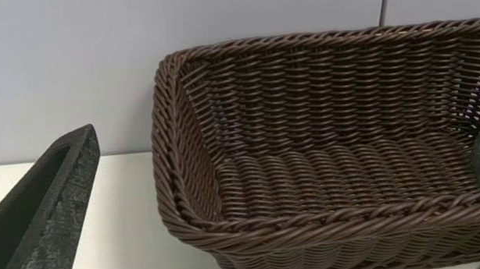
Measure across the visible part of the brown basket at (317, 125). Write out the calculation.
Actual size: about 18.9 cm
Edges: (397, 26), (423, 268)
Size in the image = sqrt((423 - 397)^2 + (268 - 26)^2) = 243 px
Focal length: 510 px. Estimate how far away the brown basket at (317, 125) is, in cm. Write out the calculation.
Depth = focal length * actual size / size in the image = 510 * 18.9 / 243 = 39.7 cm
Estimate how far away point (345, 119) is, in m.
0.436
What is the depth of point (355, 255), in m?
0.316
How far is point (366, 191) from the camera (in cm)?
40.3
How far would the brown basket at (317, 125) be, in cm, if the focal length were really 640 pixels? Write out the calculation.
Depth = focal length * actual size / size in the image = 640 * 18.9 / 243 = 49.8 cm
